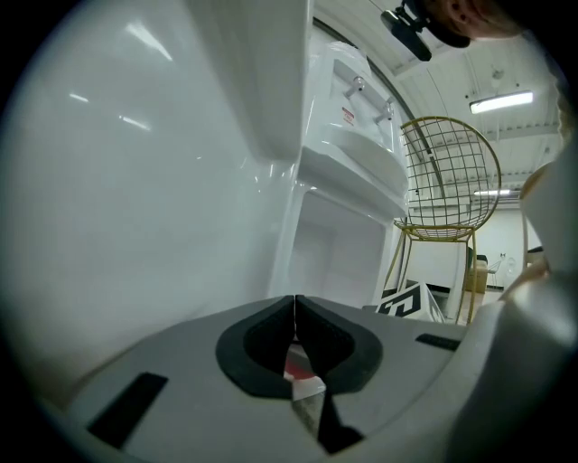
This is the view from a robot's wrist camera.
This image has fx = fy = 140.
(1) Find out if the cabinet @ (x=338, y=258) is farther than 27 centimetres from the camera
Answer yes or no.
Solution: yes
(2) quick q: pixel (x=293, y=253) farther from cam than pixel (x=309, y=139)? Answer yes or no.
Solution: yes
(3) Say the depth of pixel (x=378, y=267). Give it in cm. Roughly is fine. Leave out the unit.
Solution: 28
